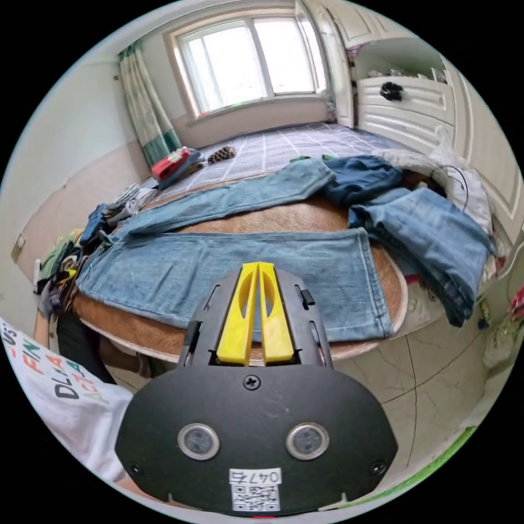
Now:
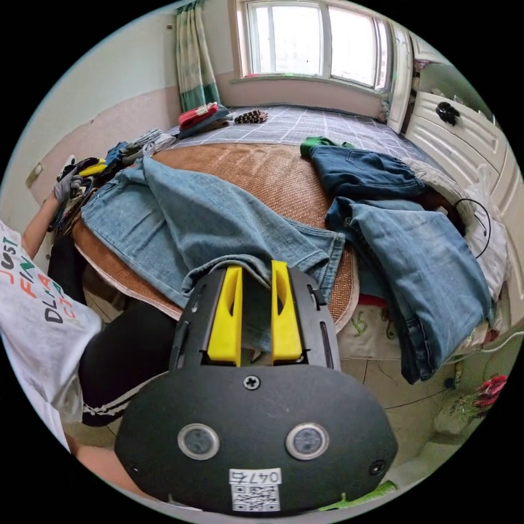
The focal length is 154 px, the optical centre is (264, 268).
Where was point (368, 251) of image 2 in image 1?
[392, 242]
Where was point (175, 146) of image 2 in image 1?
[160, 198]
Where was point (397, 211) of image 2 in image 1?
[395, 201]
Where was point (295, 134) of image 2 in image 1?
[271, 159]
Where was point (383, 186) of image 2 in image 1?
[376, 184]
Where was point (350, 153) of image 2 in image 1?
[336, 164]
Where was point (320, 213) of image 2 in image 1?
[341, 224]
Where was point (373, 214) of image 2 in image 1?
[387, 212]
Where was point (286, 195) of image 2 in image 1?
[305, 216]
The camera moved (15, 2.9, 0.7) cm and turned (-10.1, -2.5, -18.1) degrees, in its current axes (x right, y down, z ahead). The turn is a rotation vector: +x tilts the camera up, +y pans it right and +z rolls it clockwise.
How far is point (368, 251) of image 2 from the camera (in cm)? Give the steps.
Match in image 1: (392, 242)
Lens distortion: too large to triangulate
Depth by eye ≈ 30.4 cm
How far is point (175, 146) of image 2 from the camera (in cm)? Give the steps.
Match in image 1: (160, 198)
Lens distortion: too large to triangulate
Depth by eye ≈ 84.6 cm
